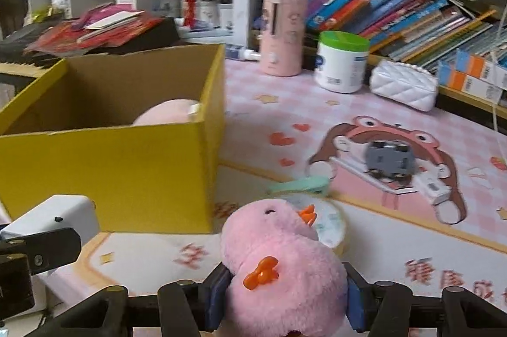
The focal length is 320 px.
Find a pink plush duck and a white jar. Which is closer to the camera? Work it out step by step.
Pink plush duck: at (282, 273), depth ≈ 10.5 cm
White jar: at (342, 62), depth ≈ 52.5 cm
Depths: 10.5 < 52.5
Answer: pink plush duck
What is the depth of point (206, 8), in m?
0.828
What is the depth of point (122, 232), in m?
0.285
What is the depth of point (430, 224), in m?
0.332
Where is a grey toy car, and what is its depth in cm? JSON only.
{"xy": [390, 159], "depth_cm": 36.7}
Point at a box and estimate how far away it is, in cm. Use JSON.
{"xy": [97, 174], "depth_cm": 23.5}
